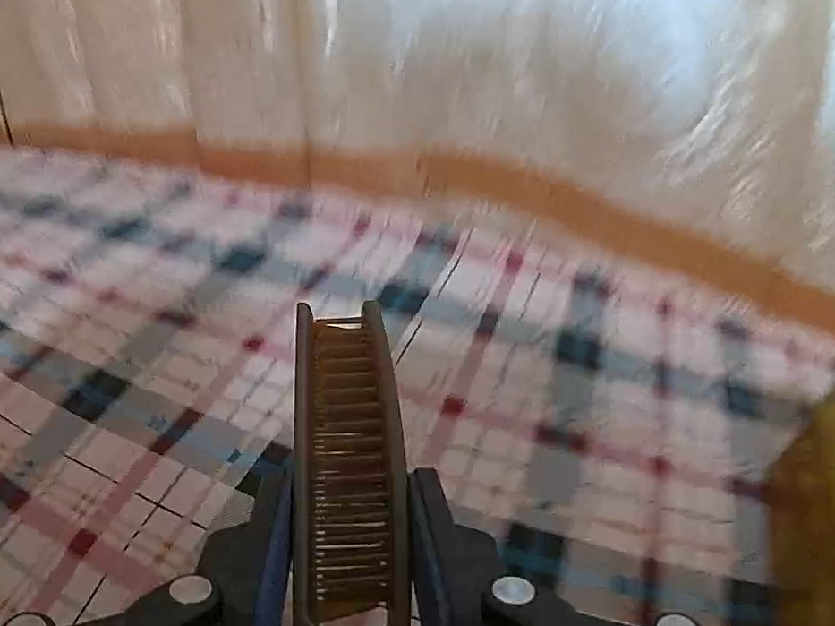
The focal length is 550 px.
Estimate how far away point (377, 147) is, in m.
0.317
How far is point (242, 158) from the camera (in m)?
0.336
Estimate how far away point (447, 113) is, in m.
0.299
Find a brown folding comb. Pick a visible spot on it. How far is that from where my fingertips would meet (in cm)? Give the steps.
Where the fingertips would meet: pixel (350, 494), depth ≈ 12.9 cm
Brown folding comb: pixel (351, 475), depth ≈ 11.8 cm
Forward = object depth - fingertip depth = 11.8 - 12.9 = -1.1 cm
Right of the fingertips ≈ 0.0 cm
Down from the fingertips ≈ -0.8 cm
Total distance = sqrt(forward^2 + right^2 + down^2) = sqrt((-1.1)^2 + 0.0^2 + (-0.8)^2) = 1.4 cm
